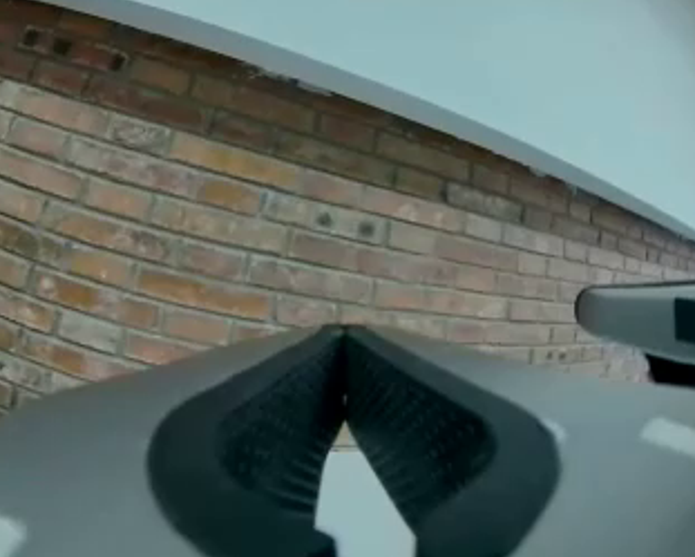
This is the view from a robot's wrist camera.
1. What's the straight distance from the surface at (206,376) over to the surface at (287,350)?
2.6 cm
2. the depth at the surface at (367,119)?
58.8 cm
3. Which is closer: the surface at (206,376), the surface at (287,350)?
The surface at (206,376)
